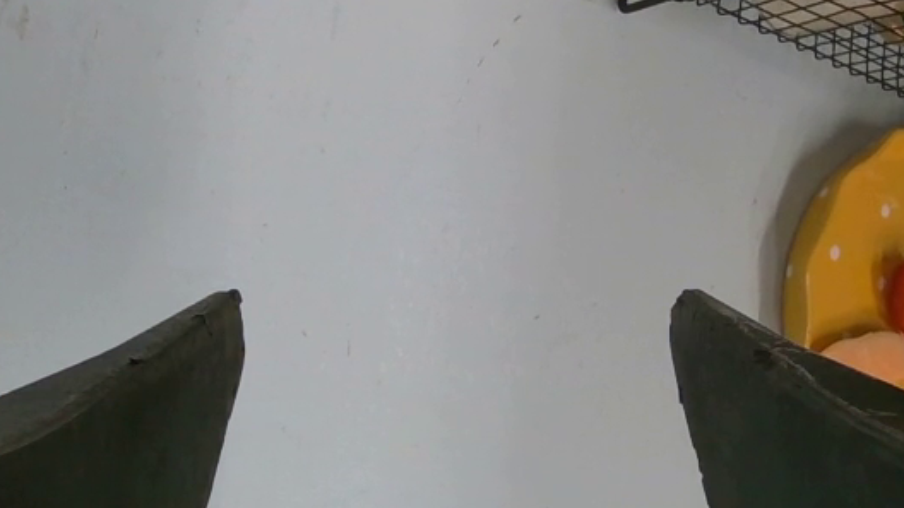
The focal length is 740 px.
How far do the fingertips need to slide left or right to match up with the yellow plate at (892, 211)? 9.9 inches right, more or less.
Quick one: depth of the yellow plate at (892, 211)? It's about 16.7 inches away.
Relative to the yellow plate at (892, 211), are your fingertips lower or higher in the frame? In the frame, the fingertips appear lower than the yellow plate at (892, 211).
